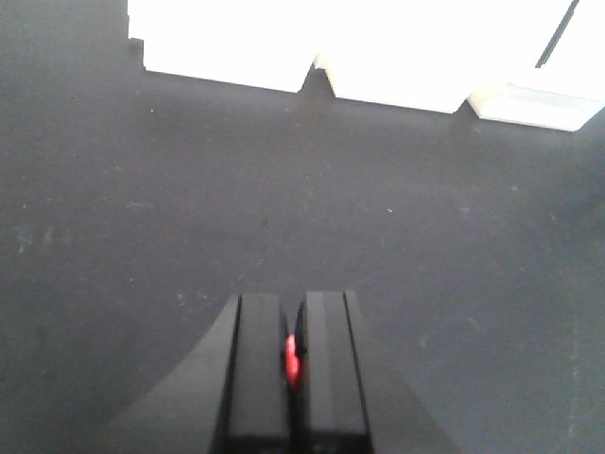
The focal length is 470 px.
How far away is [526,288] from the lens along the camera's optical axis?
0.328 metres

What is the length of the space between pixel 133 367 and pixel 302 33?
0.268 m

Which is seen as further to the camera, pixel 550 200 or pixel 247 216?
pixel 550 200

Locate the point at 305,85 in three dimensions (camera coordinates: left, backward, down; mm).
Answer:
(-12, -439, -113)

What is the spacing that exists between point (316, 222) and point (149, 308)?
125 millimetres

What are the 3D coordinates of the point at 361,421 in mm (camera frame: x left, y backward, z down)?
(-10, -72, 33)

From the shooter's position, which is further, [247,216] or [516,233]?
[516,233]

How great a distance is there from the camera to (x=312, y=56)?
374 mm

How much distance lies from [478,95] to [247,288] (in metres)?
0.325

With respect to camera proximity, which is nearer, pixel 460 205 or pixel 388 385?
pixel 388 385

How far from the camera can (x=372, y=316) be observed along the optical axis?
0.906 ft

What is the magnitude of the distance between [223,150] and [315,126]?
93mm

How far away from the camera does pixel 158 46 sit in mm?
352

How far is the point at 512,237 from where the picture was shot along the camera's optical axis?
0.365 m

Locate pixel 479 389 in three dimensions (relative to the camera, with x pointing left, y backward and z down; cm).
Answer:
(-10.4, -26.1, 10.2)

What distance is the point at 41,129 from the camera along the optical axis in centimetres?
31.0

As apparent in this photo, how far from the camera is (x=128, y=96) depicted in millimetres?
358

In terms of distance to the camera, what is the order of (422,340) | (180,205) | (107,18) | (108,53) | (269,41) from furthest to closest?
(107,18) → (108,53) → (269,41) → (180,205) → (422,340)

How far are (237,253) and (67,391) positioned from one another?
11.4 cm

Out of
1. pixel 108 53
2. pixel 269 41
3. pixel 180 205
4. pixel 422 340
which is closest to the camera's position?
pixel 422 340

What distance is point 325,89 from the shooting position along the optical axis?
44.5 cm

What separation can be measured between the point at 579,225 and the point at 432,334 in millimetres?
212

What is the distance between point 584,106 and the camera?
0.484m
